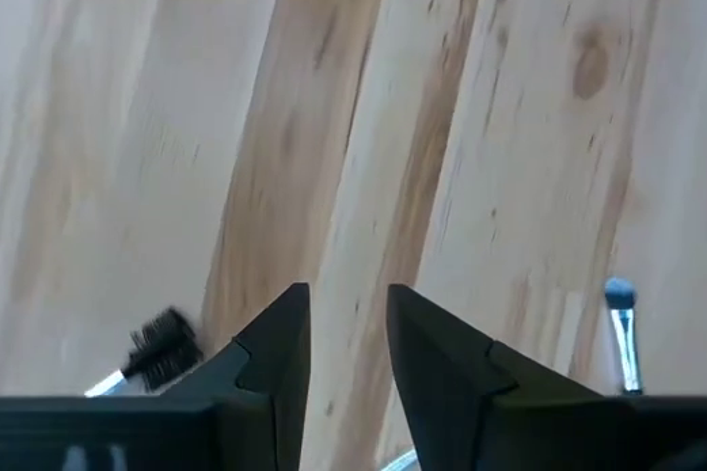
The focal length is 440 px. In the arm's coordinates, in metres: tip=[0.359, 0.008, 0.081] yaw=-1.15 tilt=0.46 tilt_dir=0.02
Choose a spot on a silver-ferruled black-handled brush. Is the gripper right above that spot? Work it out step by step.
Silver-ferruled black-handled brush: at (166, 354)
Going straight down, the gripper lands at: (305, 289)
Offset right in the picture ~ -0.054 m
Offset up in the picture ~ -0.024 m
Picture right, in the arm's axes = (cos(yaw), sin(yaw)) = (cos(-1.15), sin(-1.15)) = (0.408, -0.913)
Picture up, in the arm's axes = (-sin(yaw), cos(yaw)) = (0.913, 0.408)
Move = offset right * picture right + offset up * picture up = -0.054 * (0.408, -0.913) + (-0.024) * (0.913, 0.408) = (-0.044, 0.040) m
Goal = tip + move = (0.359, 0.008) + (-0.044, 0.040) = (0.315, 0.048) m
Distance to move = sqrt((-0.044)**2 + 0.040**2) = 0.059 m
Lined up (within 0.02 m)? 0.059 >= 0.02, so no
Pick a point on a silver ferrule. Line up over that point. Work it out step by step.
Silver ferrule: at (620, 315)
Going straight down, the gripper lands at: (305, 289)
Offset right in the picture ~ 0.158 m
Offset up in the picture ~ -0.015 m
Picture right, in the arm's axes = (cos(yaw), sin(yaw)) = (cos(-1.15), sin(-1.15)) = (0.408, -0.913)
Picture up, in the arm's axes = (-sin(yaw), cos(yaw)) = (0.913, 0.408)
Move = offset right * picture right + offset up * picture up = 0.158 * (0.408, -0.913) + (-0.015) * (0.913, 0.408) = (0.051, -0.150) m
Goal = tip + move = (0.359, 0.008) + (0.051, -0.150) = (0.410, -0.142) m
Distance to move = sqrt(0.051**2 + (-0.150)**2) = 0.158 m
Already lined up (within 0.02 m)? 0.158 >= 0.02, so no
